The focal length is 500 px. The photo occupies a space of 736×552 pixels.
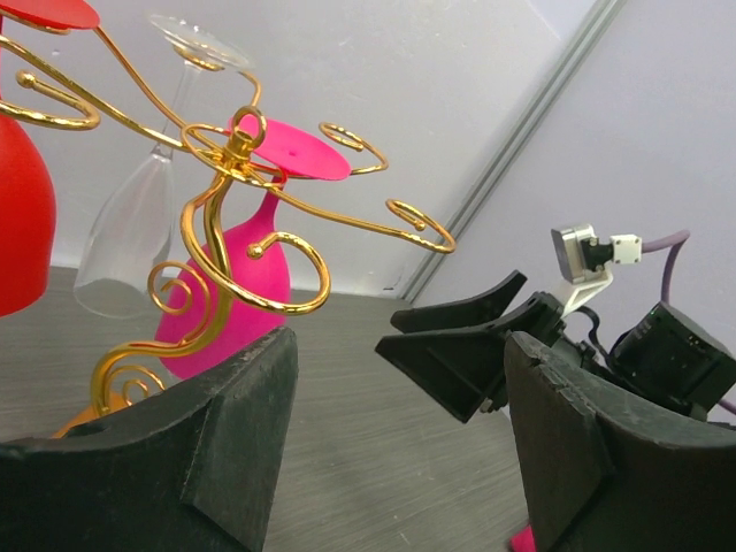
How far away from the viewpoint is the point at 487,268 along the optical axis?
37.68 inches

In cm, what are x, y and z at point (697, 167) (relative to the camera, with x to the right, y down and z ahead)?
(49.6, -16.4, 70.6)

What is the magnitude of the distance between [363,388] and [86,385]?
0.35 m

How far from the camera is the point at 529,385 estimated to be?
11.5cm

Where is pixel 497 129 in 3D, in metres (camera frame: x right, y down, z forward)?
(0.234, -0.264, 0.881)

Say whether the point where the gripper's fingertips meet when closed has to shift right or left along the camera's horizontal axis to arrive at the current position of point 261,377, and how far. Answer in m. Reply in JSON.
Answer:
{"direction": "left", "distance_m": 0.034}

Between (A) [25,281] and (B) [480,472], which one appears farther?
(B) [480,472]

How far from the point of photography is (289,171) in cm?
28.0

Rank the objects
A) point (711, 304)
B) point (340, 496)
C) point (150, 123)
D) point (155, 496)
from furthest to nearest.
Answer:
point (711, 304) → point (150, 123) → point (340, 496) → point (155, 496)

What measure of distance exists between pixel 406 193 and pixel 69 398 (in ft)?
1.93

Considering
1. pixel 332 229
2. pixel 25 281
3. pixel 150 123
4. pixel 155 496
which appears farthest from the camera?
pixel 332 229

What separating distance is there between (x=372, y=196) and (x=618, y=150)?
0.42 m

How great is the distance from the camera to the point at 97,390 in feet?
1.11

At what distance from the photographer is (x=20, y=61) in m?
0.49

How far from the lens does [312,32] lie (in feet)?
2.00

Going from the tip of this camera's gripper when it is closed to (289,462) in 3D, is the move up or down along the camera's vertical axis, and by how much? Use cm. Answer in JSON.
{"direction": "down", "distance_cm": 18.1}

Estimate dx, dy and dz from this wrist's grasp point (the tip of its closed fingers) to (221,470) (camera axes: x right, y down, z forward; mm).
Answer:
(-36, 16, -58)

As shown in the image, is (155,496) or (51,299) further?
(51,299)

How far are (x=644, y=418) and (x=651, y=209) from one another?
796 mm

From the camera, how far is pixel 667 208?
2.406ft

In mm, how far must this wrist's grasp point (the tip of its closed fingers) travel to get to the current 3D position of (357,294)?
838

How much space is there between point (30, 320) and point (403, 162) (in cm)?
54.9

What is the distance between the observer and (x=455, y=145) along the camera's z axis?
0.86m

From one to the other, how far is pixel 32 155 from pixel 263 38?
38.9cm

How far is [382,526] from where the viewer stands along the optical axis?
0.53 metres

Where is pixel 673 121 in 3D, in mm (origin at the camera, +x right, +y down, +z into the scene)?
(476, -241, 734)

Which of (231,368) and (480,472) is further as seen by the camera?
(480,472)
